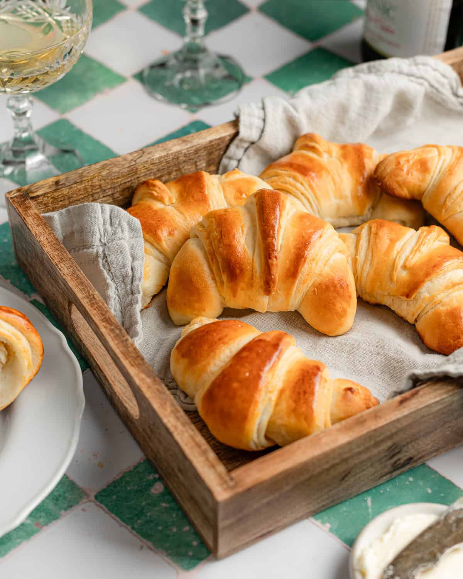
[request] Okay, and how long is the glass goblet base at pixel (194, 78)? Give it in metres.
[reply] 0.082 metres
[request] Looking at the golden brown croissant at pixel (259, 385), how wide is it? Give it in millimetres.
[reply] 66 millimetres
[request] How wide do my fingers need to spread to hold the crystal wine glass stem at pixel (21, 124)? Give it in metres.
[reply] 0.013 metres
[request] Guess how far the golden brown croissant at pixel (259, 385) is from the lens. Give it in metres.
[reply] 0.609 metres
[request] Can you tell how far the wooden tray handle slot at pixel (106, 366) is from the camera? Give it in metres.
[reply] 0.657 metres
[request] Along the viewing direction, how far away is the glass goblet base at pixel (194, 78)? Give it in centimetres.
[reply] 92.9 centimetres
